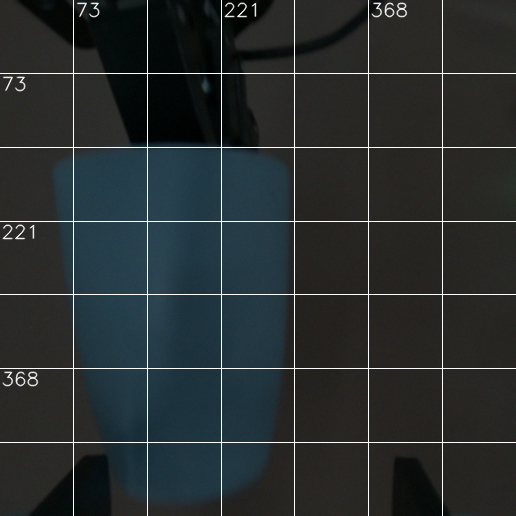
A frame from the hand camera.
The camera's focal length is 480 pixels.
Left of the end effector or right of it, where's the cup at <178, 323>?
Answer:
It's left for the cup at <178, 323>.
